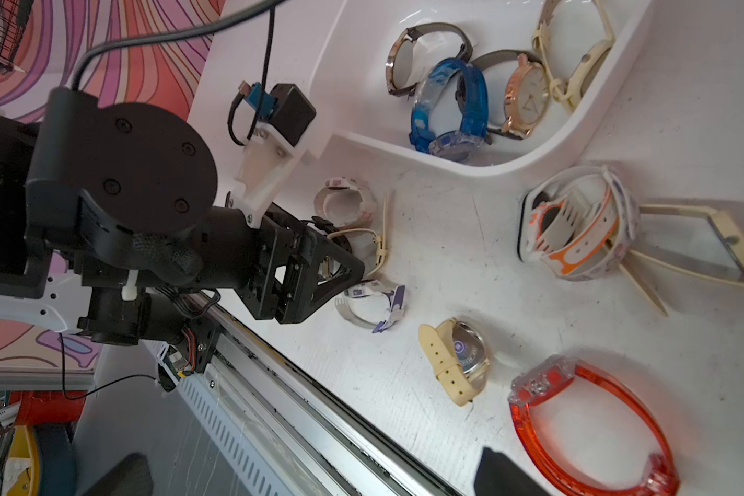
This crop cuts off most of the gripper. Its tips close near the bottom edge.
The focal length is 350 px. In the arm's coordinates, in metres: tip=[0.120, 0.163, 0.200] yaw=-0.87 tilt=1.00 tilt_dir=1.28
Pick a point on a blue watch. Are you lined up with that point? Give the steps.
Blue watch: pixel (454, 145)
Spot straight below the gripper: (511, 430)
Gap right in the picture ≈ -0.003 m
Gap up in the picture ≈ 0.191 m
Picture right, in the arm's axes = (cos(yaw), sin(yaw)) = (cos(-0.87), sin(-0.87)) = (0.645, -0.764)
Picture up, in the arm's axes = (-sin(yaw), cos(yaw)) = (0.764, 0.645)
Move = gap right × picture right + gap up × picture up = -0.003 × (0.645, -0.764) + 0.191 × (0.764, 0.645) = (0.144, 0.125) m
Target = tip + move = (0.120, 0.163) + (0.144, 0.125) = (0.264, 0.288) m
Length of the move = √(0.144² + 0.125²) = 0.191 m
Lined up (within 0.02 m)? 0.191 ≥ 0.02, so no
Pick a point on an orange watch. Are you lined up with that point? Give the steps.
Orange watch: pixel (534, 387)
Spot straight below the gripper: (511, 430)
Gap right in the picture ≈ 0.024 m
Gap up in the picture ≈ 0.024 m
Picture right, in the arm's axes = (cos(yaw), sin(yaw)) = (cos(-0.87), sin(-0.87)) = (0.645, -0.764)
Picture up, in the arm's axes = (-sin(yaw), cos(yaw)) = (0.764, 0.645)
Move = gap right × picture right + gap up × picture up = 0.024 × (0.645, -0.764) + 0.024 × (0.764, 0.645) = (0.034, -0.003) m
Target = tip + move = (0.120, 0.163) + (0.034, -0.003) = (0.154, 0.160) m
Length of the move = √(0.034² + (-0.003)²) = 0.034 m
Lined up (within 0.02 m)? 0.034 ≥ 0.02, so no
